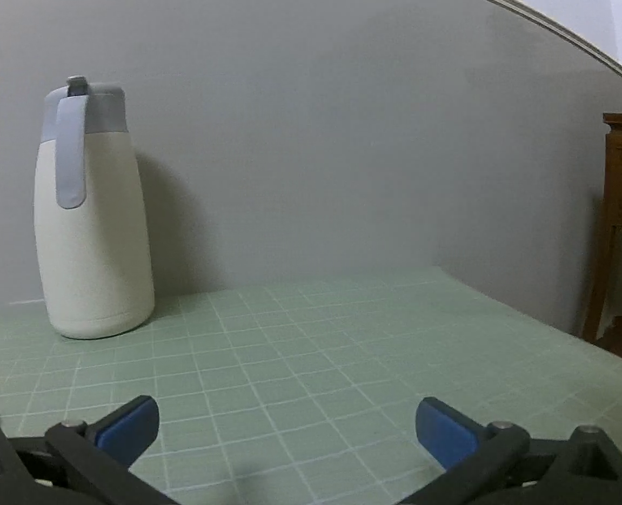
At what distance from the camera does the point at (x=378, y=218) appear?
60.4 cm.
At what distance from the camera does the point at (x=595, y=369) appear?
30.1 cm.
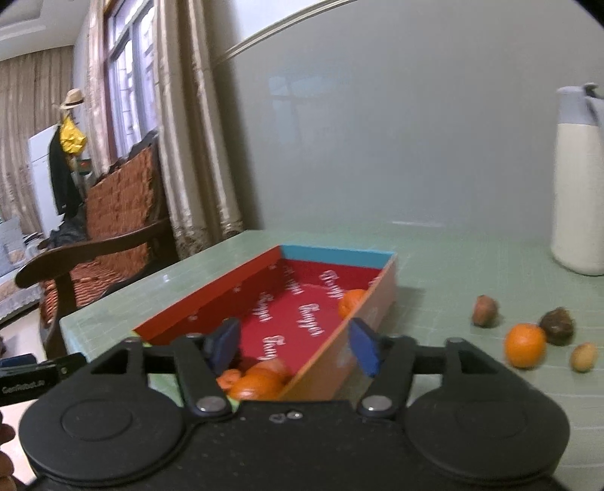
At what distance from the camera does the point at (x=308, y=162) appear?
63.2 cm.
At what distance from the camera does the point at (x=126, y=295) appear?
44.1 cm.
